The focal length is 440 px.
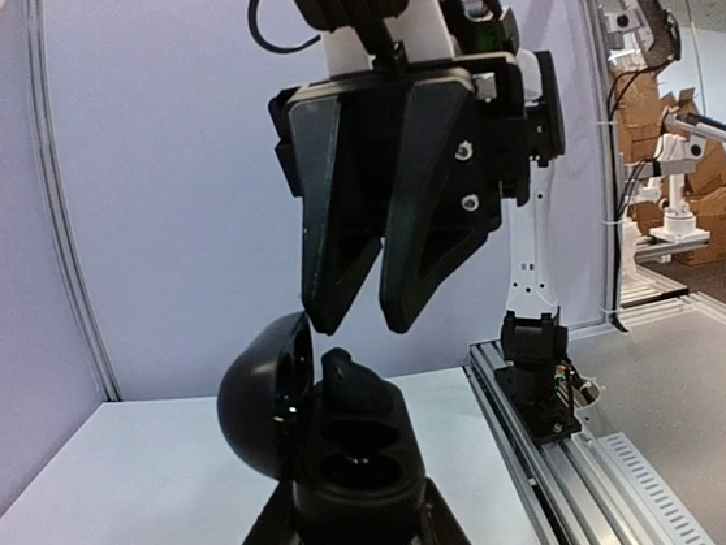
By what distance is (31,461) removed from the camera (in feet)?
1.781

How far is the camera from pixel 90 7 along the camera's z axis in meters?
0.625

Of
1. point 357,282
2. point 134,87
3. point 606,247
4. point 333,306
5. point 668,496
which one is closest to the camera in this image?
point 333,306

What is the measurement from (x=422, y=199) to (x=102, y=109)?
79.6 centimetres

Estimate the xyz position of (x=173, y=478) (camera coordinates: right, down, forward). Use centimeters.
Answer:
(-26.1, 28.6, 53.2)

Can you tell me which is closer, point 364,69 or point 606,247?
point 364,69

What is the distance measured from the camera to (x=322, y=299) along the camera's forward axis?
0.120m

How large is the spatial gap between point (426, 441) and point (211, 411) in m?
0.375

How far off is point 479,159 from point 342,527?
12.5cm

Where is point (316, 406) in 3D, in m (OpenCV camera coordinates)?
(-0.010, 0.030, 0.096)

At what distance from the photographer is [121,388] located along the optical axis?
818mm

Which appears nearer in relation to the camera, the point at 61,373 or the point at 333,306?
the point at 333,306

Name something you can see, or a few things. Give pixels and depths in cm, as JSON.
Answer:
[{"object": "charging case", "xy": [358, 510], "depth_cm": 6.4}, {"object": "glossy black earbud", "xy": [346, 376], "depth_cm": 10.3}, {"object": "raised lid", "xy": [260, 406], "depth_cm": 7.6}]

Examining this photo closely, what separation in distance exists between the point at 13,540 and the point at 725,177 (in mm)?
4710

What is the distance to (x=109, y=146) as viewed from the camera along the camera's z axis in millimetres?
698

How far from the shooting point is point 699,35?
3.119 m

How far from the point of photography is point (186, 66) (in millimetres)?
668

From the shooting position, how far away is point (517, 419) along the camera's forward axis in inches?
22.13
